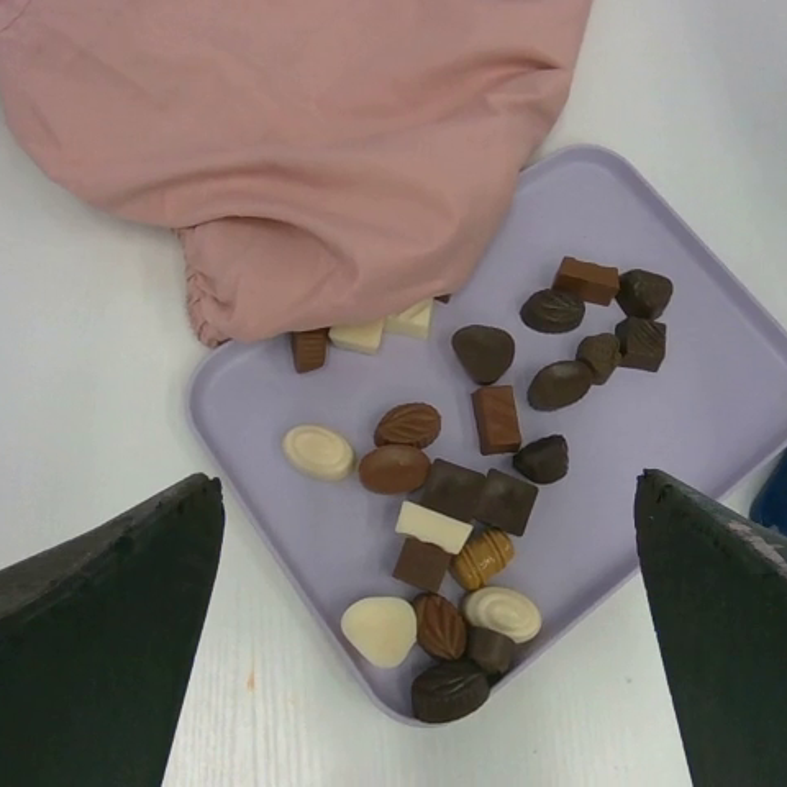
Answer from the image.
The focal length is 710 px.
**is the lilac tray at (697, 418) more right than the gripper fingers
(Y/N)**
Y

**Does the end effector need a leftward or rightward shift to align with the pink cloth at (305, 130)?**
left

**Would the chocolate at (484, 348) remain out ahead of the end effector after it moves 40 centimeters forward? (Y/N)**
N

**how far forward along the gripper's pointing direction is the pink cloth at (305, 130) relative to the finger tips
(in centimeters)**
27.6

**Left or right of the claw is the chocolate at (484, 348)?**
right

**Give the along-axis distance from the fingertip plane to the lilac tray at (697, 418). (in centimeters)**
16.2

